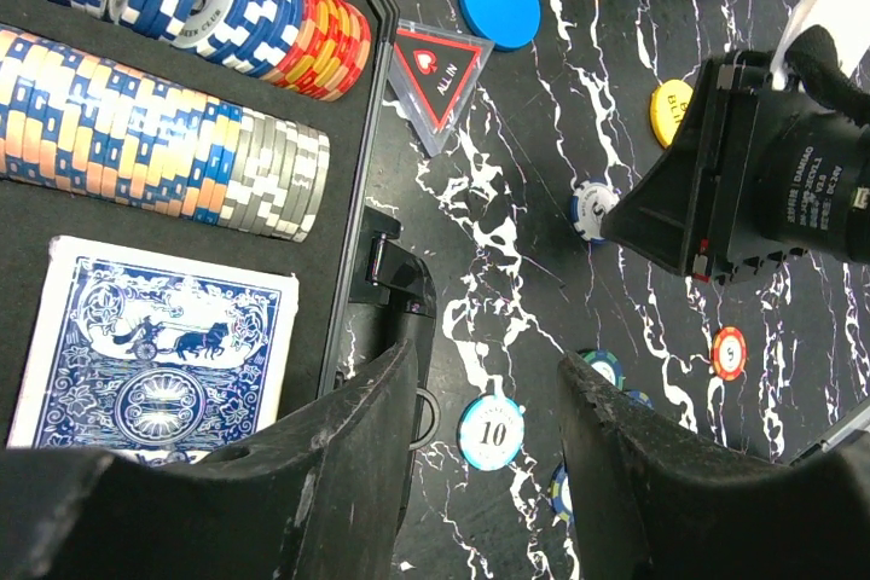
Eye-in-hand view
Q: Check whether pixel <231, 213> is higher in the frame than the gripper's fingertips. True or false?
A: true
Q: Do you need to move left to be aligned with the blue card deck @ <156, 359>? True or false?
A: true
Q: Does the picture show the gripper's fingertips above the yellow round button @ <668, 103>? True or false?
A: false
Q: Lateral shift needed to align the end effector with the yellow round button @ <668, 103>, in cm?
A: right: 12 cm
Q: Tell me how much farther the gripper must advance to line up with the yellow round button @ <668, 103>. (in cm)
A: around 24 cm
